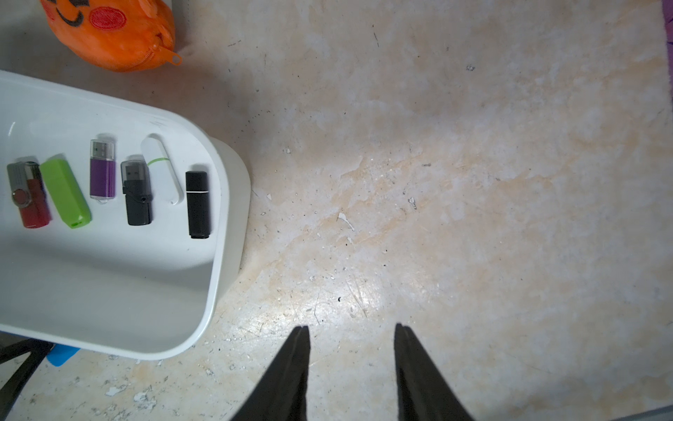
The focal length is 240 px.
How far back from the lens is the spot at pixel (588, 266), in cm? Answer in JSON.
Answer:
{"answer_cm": 22.4}
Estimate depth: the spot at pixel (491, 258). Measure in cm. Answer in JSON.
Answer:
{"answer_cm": 22.5}
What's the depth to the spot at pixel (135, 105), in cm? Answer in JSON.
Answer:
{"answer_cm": 15.0}
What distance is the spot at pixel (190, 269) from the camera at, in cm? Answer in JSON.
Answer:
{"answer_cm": 22.8}
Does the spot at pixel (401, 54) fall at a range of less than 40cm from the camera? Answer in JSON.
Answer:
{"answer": true}
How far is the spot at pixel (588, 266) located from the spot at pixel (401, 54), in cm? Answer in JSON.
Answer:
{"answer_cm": 25.5}
